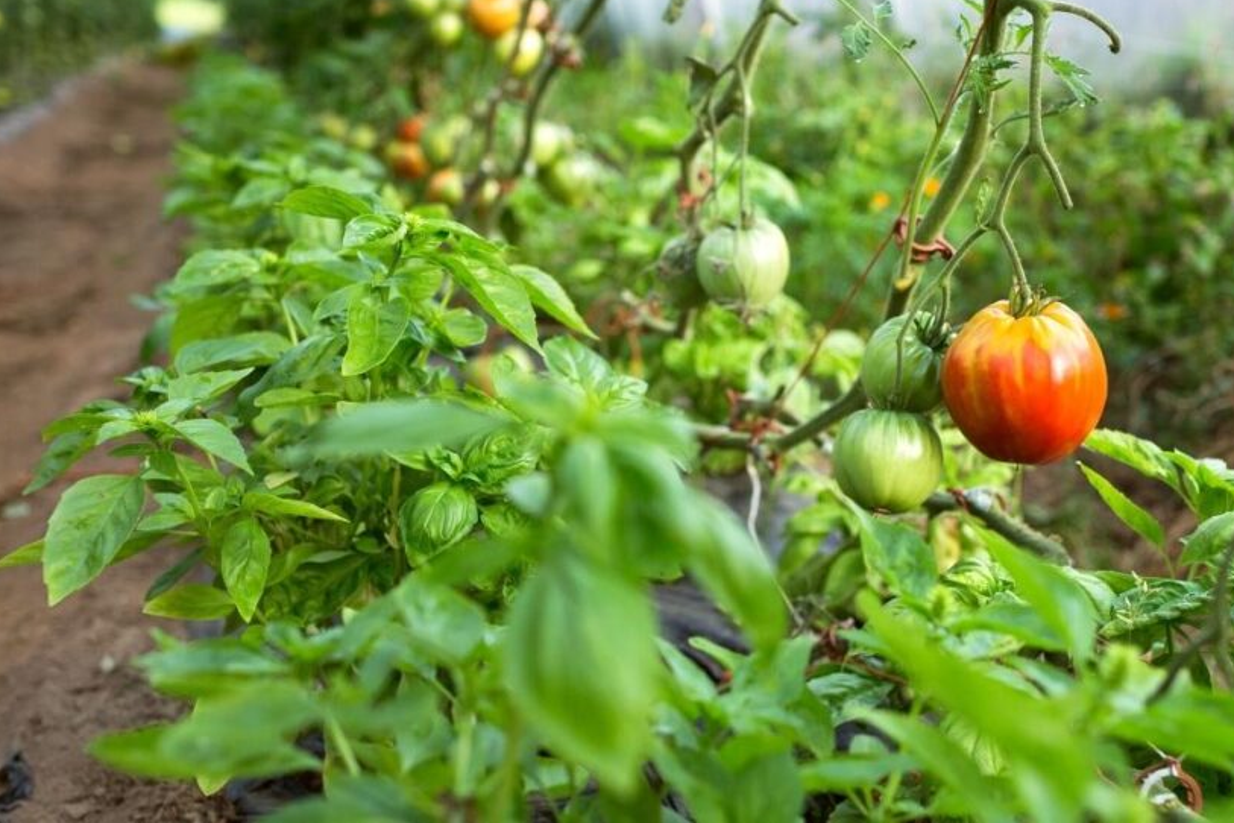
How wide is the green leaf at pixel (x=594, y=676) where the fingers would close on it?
Around 4.8 cm across.
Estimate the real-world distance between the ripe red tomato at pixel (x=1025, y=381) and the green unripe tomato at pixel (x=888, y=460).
I'd say 9.0 cm.
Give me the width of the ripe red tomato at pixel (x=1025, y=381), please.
Roughly 7.9 cm.
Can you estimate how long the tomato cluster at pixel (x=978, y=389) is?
I make the tomato cluster at pixel (x=978, y=389) about 14.1 cm.
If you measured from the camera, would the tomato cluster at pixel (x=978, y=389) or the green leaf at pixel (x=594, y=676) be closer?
The green leaf, it seems.
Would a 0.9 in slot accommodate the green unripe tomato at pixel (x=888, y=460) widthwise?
nope
